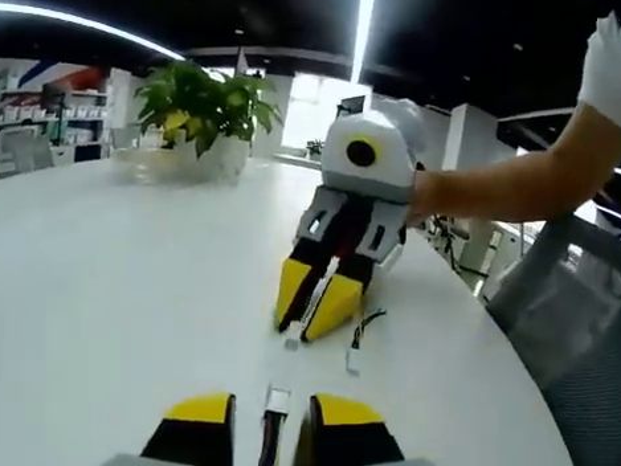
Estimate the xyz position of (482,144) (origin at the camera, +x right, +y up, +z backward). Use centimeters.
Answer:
(309.0, 163.5, -413.9)

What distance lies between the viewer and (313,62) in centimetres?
465.5

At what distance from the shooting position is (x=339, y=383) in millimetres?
147

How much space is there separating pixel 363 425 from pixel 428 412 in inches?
3.45

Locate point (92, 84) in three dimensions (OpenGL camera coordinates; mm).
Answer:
(-3968, 3052, -3548)

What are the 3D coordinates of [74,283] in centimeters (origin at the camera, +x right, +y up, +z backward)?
(-18.9, -3.6, -16.4)

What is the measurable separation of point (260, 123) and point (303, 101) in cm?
474.3

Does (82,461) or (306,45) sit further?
(306,45)

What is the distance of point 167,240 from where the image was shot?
0.935ft

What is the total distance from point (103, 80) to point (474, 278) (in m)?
7.13

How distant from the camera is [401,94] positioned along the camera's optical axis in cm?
478.2

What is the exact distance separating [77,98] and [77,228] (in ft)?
17.98

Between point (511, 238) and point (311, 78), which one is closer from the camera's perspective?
point (511, 238)

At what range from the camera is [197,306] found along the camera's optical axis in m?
0.19

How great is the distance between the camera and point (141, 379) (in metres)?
0.11

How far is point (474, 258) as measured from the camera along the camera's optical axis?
336.3 cm

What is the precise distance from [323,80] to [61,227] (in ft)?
17.85

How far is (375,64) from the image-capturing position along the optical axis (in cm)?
410.2

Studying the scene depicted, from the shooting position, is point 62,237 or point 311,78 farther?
point 311,78

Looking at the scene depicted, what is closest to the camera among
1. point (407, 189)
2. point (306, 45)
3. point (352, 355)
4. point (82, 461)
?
point (82, 461)

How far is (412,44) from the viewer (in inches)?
123.37

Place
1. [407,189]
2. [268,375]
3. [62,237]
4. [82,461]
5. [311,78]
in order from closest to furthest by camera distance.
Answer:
[82,461]
[268,375]
[407,189]
[62,237]
[311,78]

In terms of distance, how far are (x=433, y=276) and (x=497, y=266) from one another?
3010 millimetres
